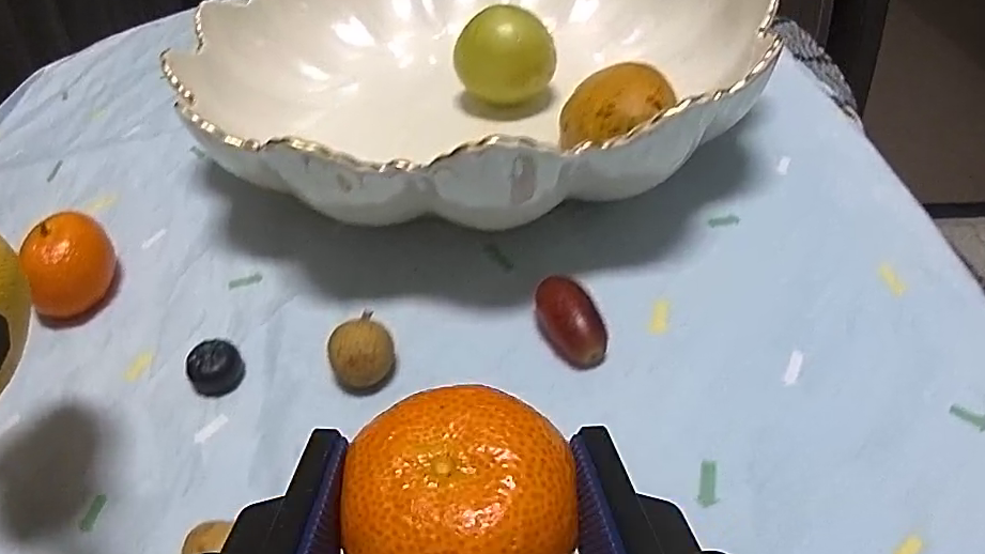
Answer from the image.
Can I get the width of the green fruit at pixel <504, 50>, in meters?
Around 0.046 m across.
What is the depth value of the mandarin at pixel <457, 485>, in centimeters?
Close to 9.9 cm.
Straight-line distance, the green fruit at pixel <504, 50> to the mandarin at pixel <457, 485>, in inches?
Close to 9.0 in.
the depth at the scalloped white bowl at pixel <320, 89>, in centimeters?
That's 34.4 cm.
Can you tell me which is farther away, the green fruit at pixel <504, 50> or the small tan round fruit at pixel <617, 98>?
It's the green fruit.
